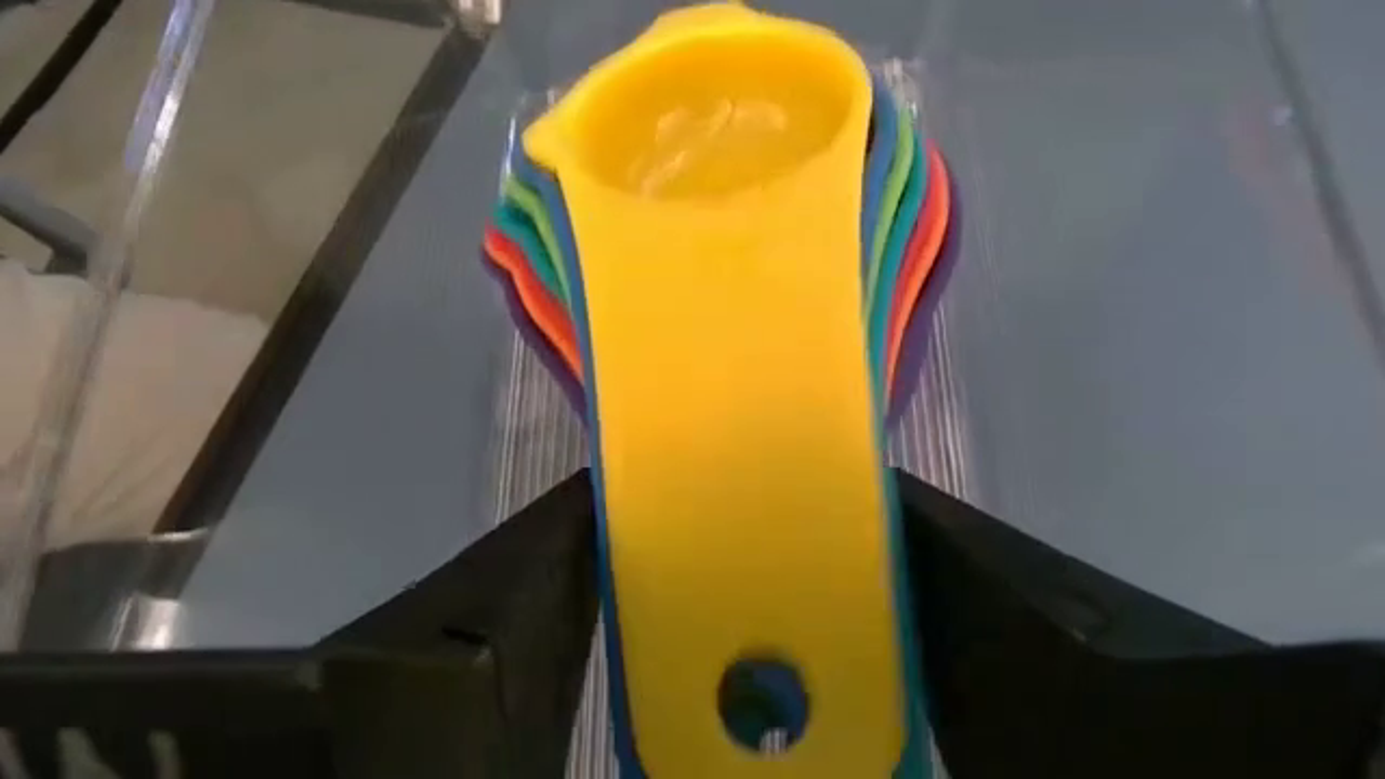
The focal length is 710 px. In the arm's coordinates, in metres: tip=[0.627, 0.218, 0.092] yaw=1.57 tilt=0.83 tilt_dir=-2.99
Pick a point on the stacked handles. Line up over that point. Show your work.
Stacked handles: pixel (747, 498)
Going straight down, the gripper lands at: (756, 511)
Offset right in the image ≈ 0.001 m
Offset up in the image ≈ -0.006 m
Image right, in the arm's axes = (cos(yaw), sin(yaw)) = (cos(1.57), sin(1.57)) = (0.001, 1.000)
Image up, in the arm's axes = (-sin(yaw), cos(yaw)) = (-1.000, 0.001)
Move = offset right × image right + offset up × image up = 0.001 × (0.001, 1.000) + (-0.006) × (-1.000, 0.001) = (0.006, 0.001) m
Goal = tip + move = (0.627, 0.218) + (0.006, 0.001) = (0.633, 0.219) m
Distance to move = √(0.006² + 0.001²) = 0.006 m
Lined up before the move (within 0.02 m)? 0.006 < 0.02, so yes
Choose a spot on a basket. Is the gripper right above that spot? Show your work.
Basket: pixel (444, 358)
Going straight down, the gripper lands at: (756, 511)
Offset right in the image ≈ -0.088 m
Offset up in the image ≈ 0.063 m
Image right, in the arm's axes = (cos(yaw), sin(yaw)) = (cos(1.57), sin(1.57)) = (0.001, 1.000)
Image up, in the arm's axes = (-sin(yaw), cos(yaw)) = (-1.000, 0.001)
Move = offset right × image right + offset up × image up = -0.088 × (0.001, 1.000) + 0.063 × (-1.000, 0.001) = (-0.063, -0.088) m
Goal = tip + move = (0.627, 0.218) + (-0.063, -0.088) = (0.564, 0.130) m
Distance to move = √((-0.063)² + (-0.088)²) = 0.108 m
Lined up (within 0.02 m)? 0.108 ≥ 0.02, so no
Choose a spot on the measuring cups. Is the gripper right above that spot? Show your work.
Measuring cups: pixel (715, 152)
Going straight down, the gripper lands at: (756, 511)
Offset right in the image ≈ -0.001 m
Offset up in the image ≈ 0.043 m
Image right, in the arm's axes = (cos(yaw), sin(yaw)) = (cos(1.57), sin(1.57)) = (0.001, 1.000)
Image up, in the arm's axes = (-sin(yaw), cos(yaw)) = (-1.000, 0.001)
Move = offset right × image right + offset up × image up = -0.001 × (0.001, 1.000) + 0.043 × (-1.000, 0.001) = (-0.043, -0.001) m
Goal = tip + move = (0.627, 0.218) + (-0.043, -0.001) = (0.584, 0.217) m
Distance to move = √((-0.043)² + (-0.001)²) = 0.043 m
Lined up (within 0.02 m)? 0.043 ≥ 0.02, so no
